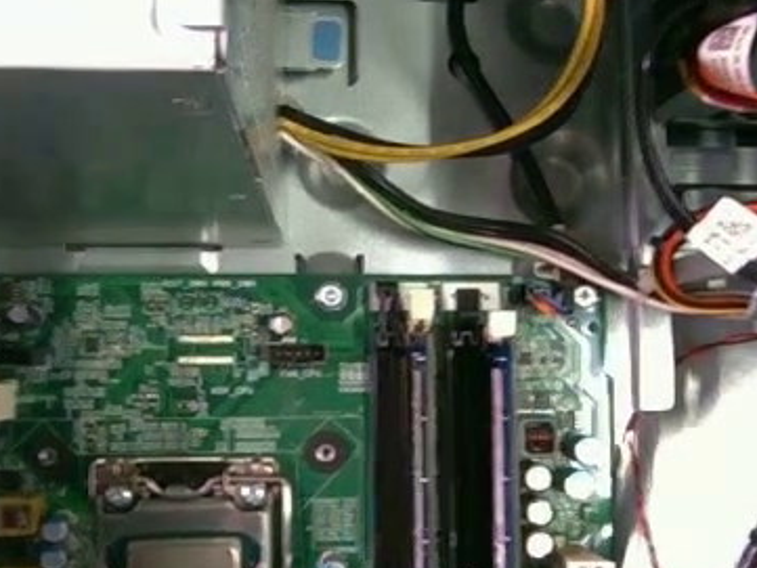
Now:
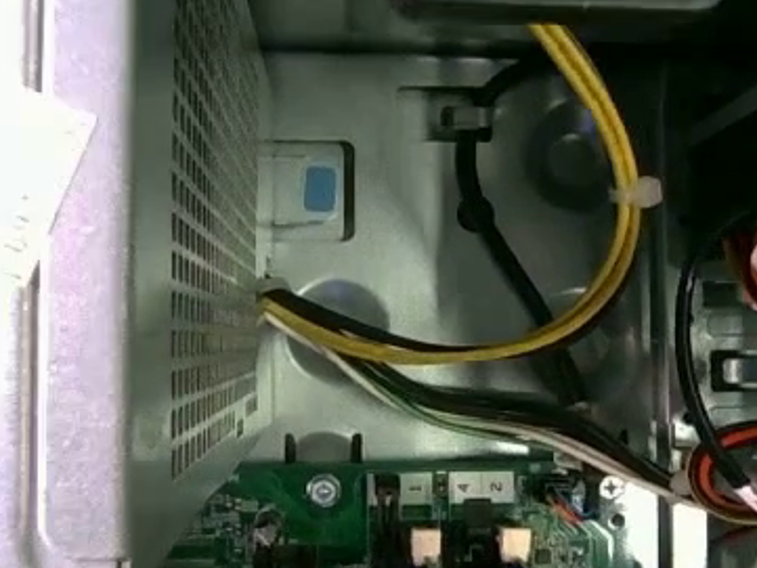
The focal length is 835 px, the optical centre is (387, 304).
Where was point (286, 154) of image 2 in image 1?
[297, 10]
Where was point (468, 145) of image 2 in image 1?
[457, 5]
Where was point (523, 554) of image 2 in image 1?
[508, 336]
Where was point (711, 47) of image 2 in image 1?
out of view
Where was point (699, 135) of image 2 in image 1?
out of view
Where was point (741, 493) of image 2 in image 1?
[691, 235]
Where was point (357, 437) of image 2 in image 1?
[360, 256]
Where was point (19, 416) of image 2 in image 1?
out of view
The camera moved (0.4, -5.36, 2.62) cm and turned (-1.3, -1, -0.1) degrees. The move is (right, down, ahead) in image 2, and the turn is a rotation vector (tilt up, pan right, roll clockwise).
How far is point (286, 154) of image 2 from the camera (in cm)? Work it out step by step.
Match in image 1: (297, 10)
Lens distortion: small
With the camera's turn undone = (297, 10) rotated by (1.3, 1, 0.1) degrees = (312, -11)
Disparity in y = -11 - 154 = -165 px
Pixels from centre = -11 - 304 = -315 px
Depth = (focal length * move down - pixels from centre * move ahead) / disparity = (835 * (-5.36) - (-315) * 2.62) / (-165) = (-4475.6 - (-825.3)) / (-165) = -3650.3 / (-165) = 22.1 cm
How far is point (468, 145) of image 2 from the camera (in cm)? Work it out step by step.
Match in image 1: (457, 5)
Lens distortion: small
With the camera's turn undone = (457, 5) rotated by (1.3, 1, 0.1) degrees = (473, -17)
Disparity in y = -17 - 145 = -162 px
Pixels from centre = -17 - 304 = -321 px
Depth = (focal length * move down - pixels from centre * move ahead) / disparity = (835 * (-5.36) - (-321) * 2.62) / (-162) = (-4475.6 - (-841.02)) / (-162) = -3634.58 / (-162) = 22.4 cm
